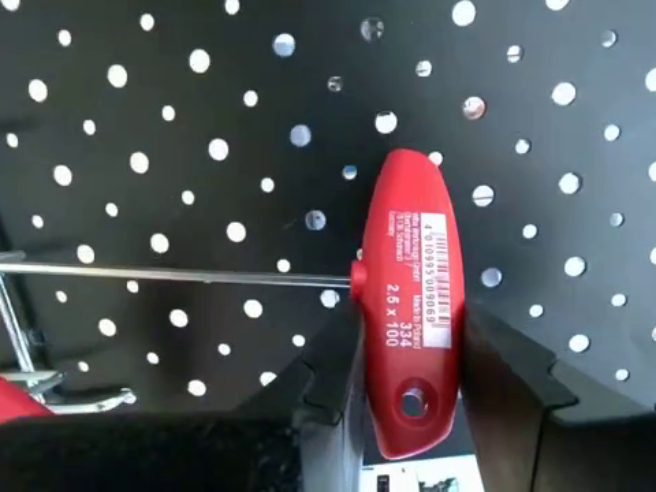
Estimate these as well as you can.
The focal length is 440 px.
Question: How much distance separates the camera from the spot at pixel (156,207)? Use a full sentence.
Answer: The camera sees the spot at pixel (156,207) at a depth of 14.1 cm.

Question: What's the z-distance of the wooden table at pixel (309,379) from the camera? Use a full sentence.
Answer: There isn't a wooden table in this view.

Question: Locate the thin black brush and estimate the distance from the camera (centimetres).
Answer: I can't tell, because I don't see any thin black brush.

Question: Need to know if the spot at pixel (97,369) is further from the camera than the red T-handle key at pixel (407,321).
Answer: yep

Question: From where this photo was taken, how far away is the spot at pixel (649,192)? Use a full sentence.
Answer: Seen from the camera, the spot at pixel (649,192) lies at a depth of 11.8 cm.

